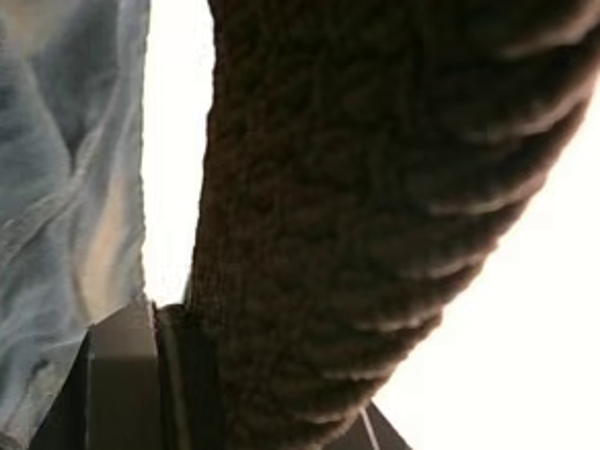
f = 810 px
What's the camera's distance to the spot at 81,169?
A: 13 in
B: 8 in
A
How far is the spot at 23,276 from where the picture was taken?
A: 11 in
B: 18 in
A
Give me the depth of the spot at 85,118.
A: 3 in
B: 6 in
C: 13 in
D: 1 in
C
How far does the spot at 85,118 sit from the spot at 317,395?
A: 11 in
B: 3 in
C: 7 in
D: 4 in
A
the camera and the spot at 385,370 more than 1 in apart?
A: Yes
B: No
A
